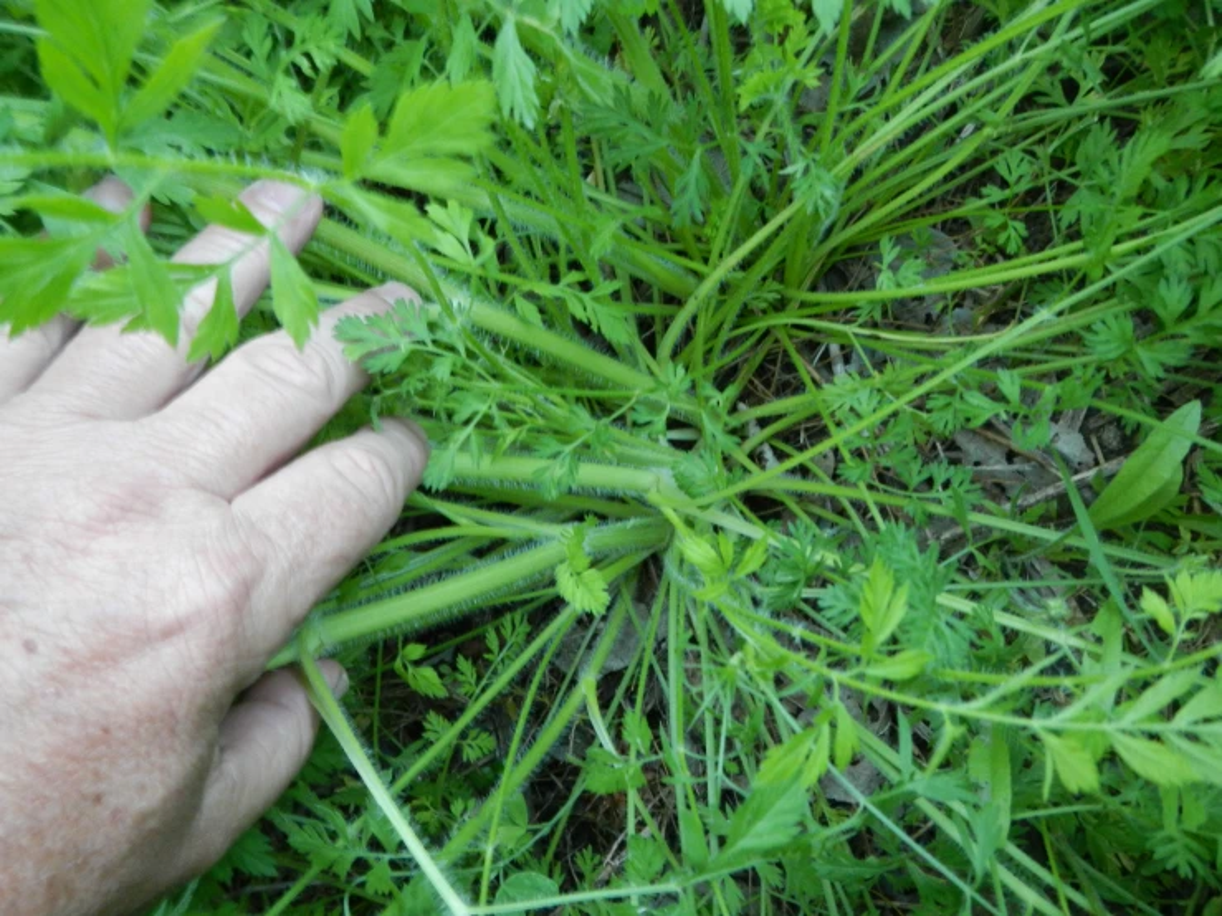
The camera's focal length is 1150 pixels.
The camera is separated from the broad green leaf at (1150, 472) by twenty-six centimetres.
Along the camera's viewing axis, the spot at (189, 574) is twenty-three centimetres out.
The real-world distance between the broad green leaf at (1150, 472) and the spot at (189, 574) is approximately twenty-one centimetres.
The spot at (123, 35) lies at a distance from the spot at (118, 696) of about twelve centimetres.
Of the spot at (1050, 511) and the spot at (123, 35), the shallower in depth is the spot at (123, 35).
Looking through the camera, the spot at (118, 696) is about twenty-two centimetres away.
